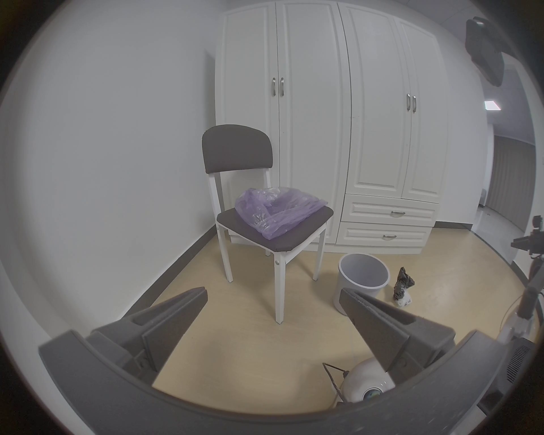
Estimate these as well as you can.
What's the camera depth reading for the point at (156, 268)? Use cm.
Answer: around 65.9 cm
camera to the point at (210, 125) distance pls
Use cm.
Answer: around 106.9 cm
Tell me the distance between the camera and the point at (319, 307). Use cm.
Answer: around 62.8 cm
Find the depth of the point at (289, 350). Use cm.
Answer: around 44.8 cm
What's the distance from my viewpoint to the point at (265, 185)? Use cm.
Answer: around 83.3 cm
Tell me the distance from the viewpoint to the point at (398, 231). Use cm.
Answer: around 83.5 cm
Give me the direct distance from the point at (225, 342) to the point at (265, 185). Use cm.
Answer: around 80.0 cm
